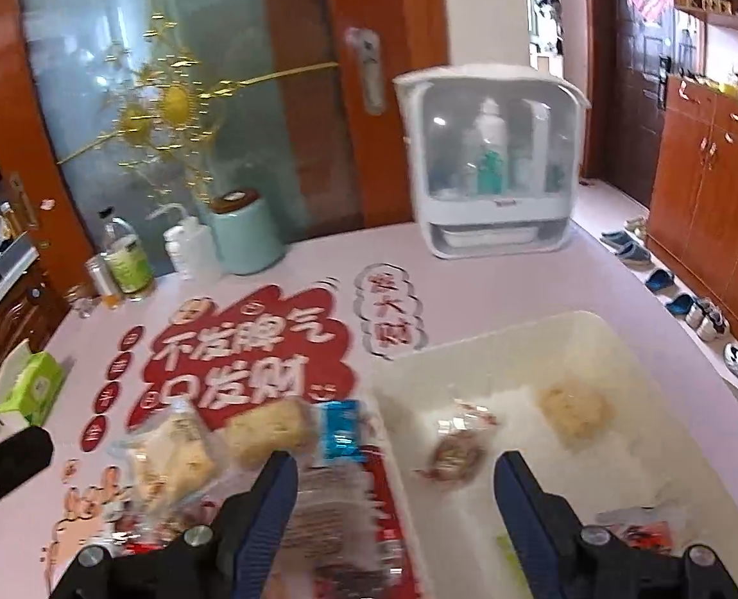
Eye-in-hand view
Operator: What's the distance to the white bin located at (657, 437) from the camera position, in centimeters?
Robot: 25.6 cm
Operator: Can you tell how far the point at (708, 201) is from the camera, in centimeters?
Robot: 128.1 cm
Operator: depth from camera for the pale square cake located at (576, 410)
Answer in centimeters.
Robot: 32.1 cm
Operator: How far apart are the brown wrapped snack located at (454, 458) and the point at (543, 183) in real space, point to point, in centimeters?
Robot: 41.7 cm
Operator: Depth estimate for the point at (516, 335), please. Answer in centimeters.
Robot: 34.5 cm
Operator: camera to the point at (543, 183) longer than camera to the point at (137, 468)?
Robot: yes
